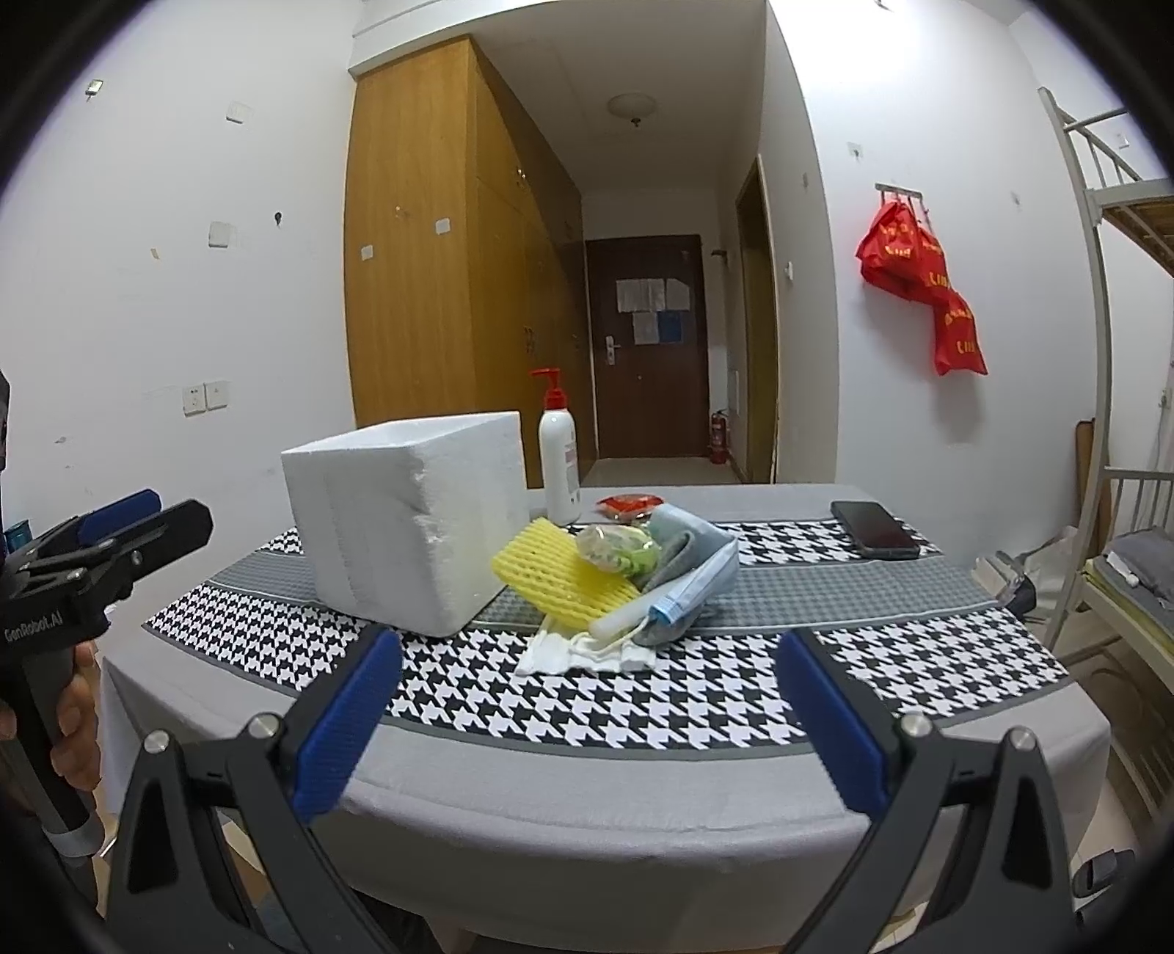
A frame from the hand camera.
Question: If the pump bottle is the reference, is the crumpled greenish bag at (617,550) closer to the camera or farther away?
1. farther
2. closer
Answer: 2

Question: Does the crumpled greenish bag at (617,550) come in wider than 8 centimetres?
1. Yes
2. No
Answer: 2

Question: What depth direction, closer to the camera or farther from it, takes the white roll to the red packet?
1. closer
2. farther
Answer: 2

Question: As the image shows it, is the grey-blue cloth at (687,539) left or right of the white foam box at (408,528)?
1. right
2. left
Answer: 1

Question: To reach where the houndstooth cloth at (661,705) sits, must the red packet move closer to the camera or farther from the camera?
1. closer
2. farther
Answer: 1

